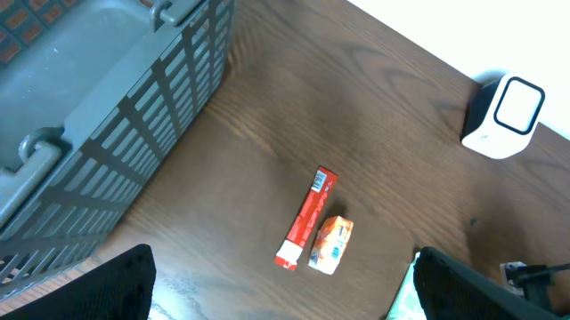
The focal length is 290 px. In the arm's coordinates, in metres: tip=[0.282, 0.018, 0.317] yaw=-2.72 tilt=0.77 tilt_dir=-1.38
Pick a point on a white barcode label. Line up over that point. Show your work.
White barcode label: pixel (321, 177)
Spot straight below the gripper: (235, 248)
Error right in the picture ≈ 0.124 m
Error up in the picture ≈ 0.105 m
Picture right, in the arm's axes = (cos(yaw), sin(yaw)) = (cos(-2.72), sin(-2.72)) = (-0.912, -0.409)
Picture up, in the arm's axes = (-sin(yaw), cos(yaw)) = (0.409, -0.912)
Move = error right × picture right + error up × picture up = 0.124 × (-0.912, -0.409) + 0.105 × (0.409, -0.912) = (-0.070, -0.146) m
New position = tip + move = (0.282, 0.018) + (-0.070, -0.146) = (0.212, -0.128) m
Distance to move = √((-0.070)² + (-0.146)²) = 0.162 m
Lined up already (within 0.02 m)? 0.162 ≥ 0.02, so no
